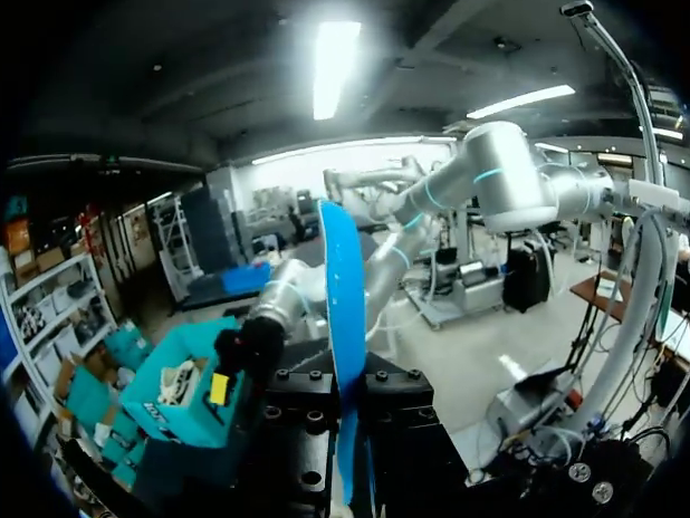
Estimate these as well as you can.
**Of the spot at x=180, y=332 and the spot at x=201, y=241, which one is farther from the camera?**
spot at x=201, y=241

**Of the spot at x=342, y=382 and the spot at x=302, y=150, which one is farther from the camera?**
spot at x=302, y=150

**Of the spot at x=448, y=120 and the spot at x=419, y=316, which one is farther from the camera?**
spot at x=448, y=120

**For this image, determine the depth of the spot at x=443, y=97. I need it in meters. Number only.**
3.42

